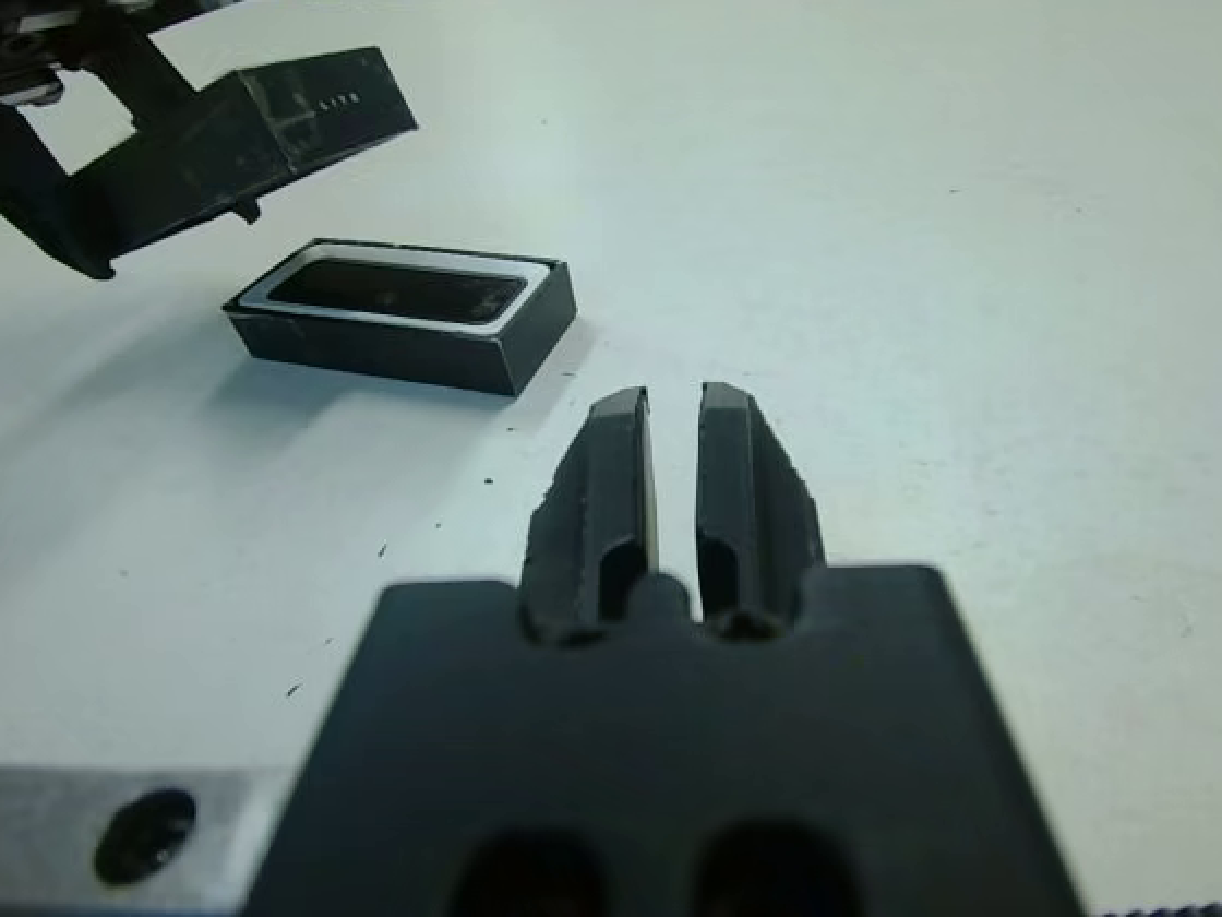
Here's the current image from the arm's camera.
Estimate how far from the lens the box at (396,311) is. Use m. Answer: Estimated at 0.202m.
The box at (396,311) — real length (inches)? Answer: Somewhere around 4.3in.
